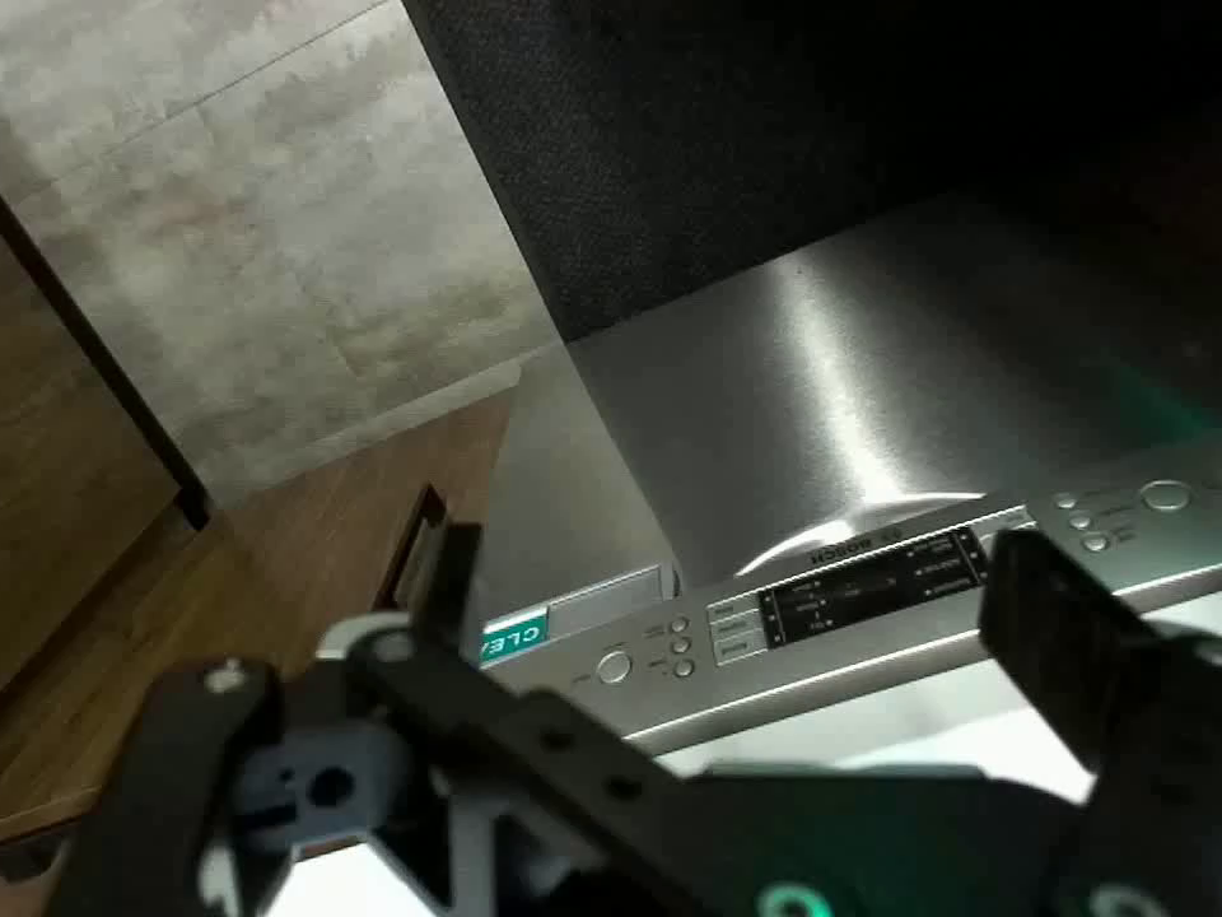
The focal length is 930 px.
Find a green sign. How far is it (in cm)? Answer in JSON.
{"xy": [513, 634], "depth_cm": 62.8}
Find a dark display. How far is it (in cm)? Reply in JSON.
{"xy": [932, 568], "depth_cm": 49.5}
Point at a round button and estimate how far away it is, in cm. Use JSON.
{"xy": [615, 664], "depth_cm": 54.4}
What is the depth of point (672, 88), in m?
1.097
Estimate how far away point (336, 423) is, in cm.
133.3
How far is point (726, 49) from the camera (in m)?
1.074
